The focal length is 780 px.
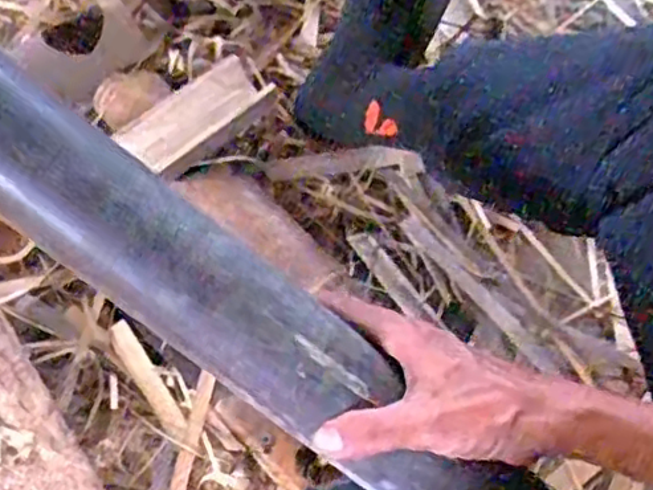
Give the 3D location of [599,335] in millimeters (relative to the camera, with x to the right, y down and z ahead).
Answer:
(239, 82, 722)

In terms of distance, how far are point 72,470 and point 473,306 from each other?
0.37m

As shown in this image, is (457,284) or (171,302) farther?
(457,284)

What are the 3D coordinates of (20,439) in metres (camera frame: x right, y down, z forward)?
(-0.238, 0.151, 0.572)

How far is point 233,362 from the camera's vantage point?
0.39m

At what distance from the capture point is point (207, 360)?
39.5cm

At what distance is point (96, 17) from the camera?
2.291ft

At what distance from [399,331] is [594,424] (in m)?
0.11

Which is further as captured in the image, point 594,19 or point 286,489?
point 594,19

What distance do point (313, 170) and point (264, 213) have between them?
76 millimetres

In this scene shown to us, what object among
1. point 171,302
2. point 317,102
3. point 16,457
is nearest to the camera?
point 171,302

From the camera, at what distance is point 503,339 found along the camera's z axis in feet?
2.31

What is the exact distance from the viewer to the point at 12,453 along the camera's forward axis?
0.57 m

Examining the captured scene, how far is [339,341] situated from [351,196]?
1.133 ft

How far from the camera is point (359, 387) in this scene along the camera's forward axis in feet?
1.32

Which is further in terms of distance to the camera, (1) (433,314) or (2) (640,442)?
(1) (433,314)

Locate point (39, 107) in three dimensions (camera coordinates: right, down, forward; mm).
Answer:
(-140, -67, 370)

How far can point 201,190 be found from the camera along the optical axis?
26.93 inches

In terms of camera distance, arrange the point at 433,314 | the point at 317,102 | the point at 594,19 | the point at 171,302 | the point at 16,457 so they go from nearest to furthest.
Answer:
the point at 171,302, the point at 16,457, the point at 433,314, the point at 317,102, the point at 594,19

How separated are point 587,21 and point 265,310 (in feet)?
2.25

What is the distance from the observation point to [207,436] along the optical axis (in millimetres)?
614

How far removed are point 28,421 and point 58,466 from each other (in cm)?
4.5

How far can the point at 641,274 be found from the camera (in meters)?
0.52
